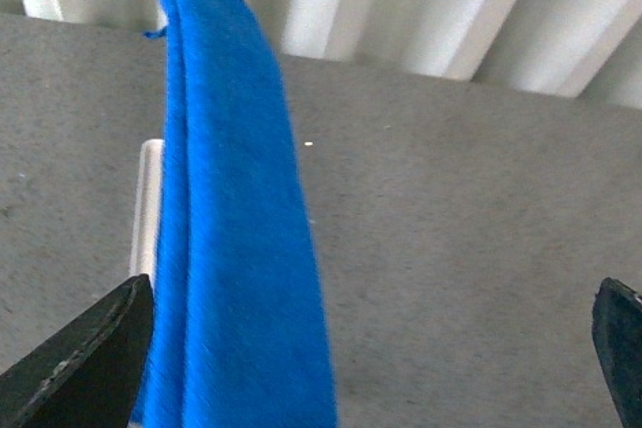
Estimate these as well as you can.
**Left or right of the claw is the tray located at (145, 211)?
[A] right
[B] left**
[B]

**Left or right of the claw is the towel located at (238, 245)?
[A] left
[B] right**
[A]

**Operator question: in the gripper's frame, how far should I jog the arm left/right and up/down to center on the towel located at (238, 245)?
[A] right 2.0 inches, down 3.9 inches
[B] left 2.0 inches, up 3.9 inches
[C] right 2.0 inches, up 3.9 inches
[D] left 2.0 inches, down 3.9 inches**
[D]

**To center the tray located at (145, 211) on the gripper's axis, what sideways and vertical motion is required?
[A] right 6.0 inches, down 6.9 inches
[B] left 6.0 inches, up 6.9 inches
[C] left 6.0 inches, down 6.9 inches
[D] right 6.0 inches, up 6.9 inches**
[C]

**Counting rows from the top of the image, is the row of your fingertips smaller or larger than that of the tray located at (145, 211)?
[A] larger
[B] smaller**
[A]

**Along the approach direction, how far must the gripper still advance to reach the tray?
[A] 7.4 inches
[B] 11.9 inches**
[B]

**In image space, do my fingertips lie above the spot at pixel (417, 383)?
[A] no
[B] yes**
[B]

